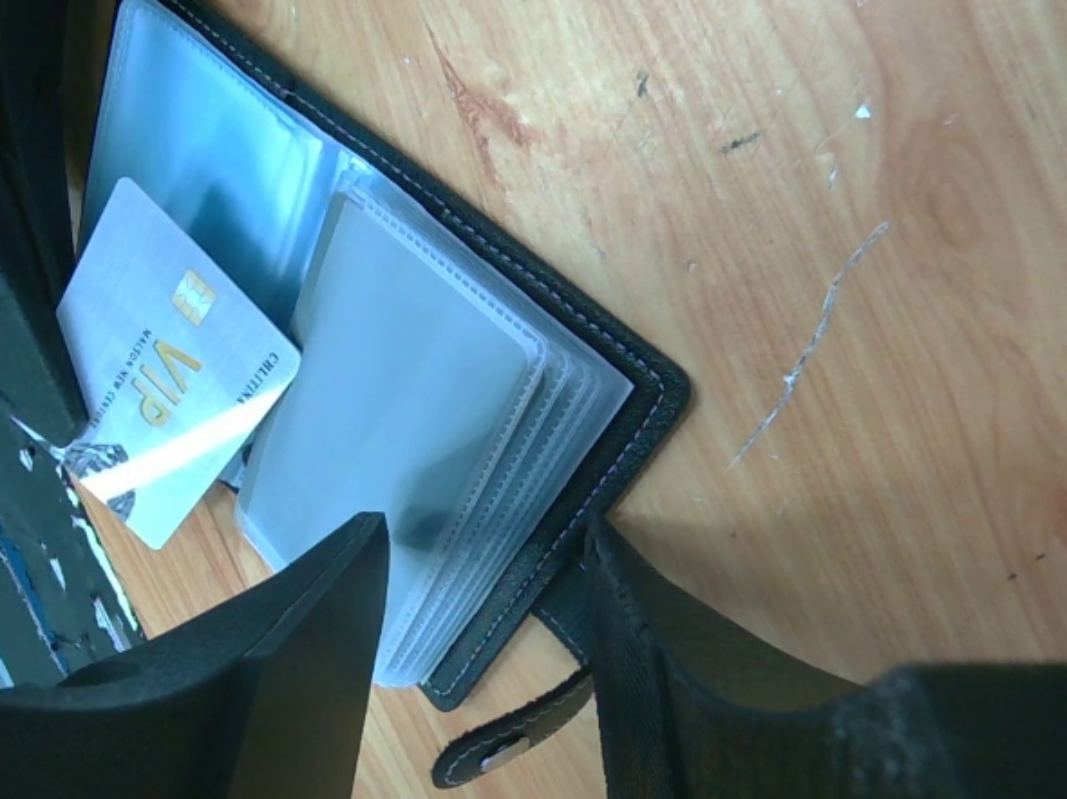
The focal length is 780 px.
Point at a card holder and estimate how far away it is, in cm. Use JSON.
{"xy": [205, 118], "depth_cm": 16.4}
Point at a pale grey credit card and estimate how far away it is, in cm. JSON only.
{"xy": [183, 360], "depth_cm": 17.5}
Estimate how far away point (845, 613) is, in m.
0.128
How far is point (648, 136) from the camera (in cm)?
12.4
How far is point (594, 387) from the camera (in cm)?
13.3
